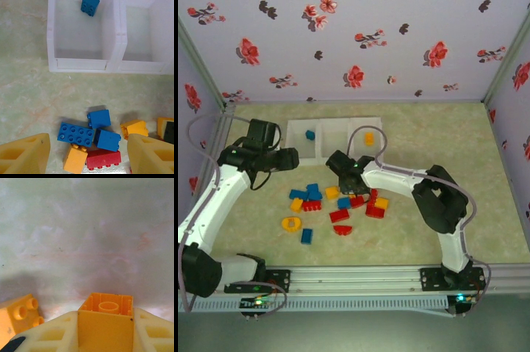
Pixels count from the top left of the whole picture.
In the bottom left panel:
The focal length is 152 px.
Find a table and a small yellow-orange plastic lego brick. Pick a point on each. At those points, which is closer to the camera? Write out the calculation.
Table: pixel (101, 223), depth: about 11.8 cm
Small yellow-orange plastic lego brick: pixel (105, 317), depth: about 7.8 cm
Compare the depths: 7.8 < 11.8
Closer: small yellow-orange plastic lego brick
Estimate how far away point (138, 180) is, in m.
0.114
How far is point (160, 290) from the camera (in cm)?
11.9
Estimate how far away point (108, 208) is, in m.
0.117
